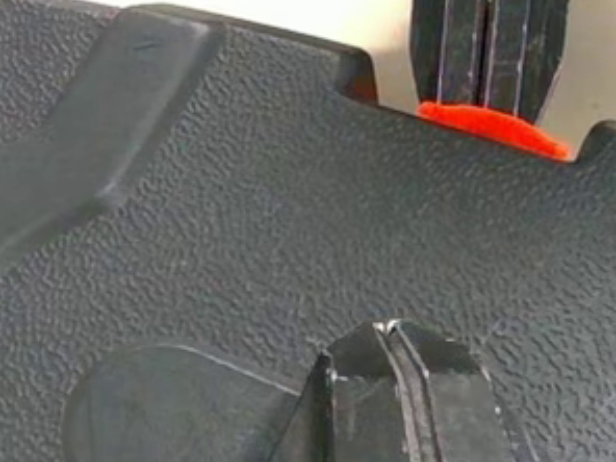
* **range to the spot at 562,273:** 4 in
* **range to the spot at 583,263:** 4 in
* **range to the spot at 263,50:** 5 in
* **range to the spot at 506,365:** 4 in
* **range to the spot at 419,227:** 4 in
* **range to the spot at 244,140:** 5 in
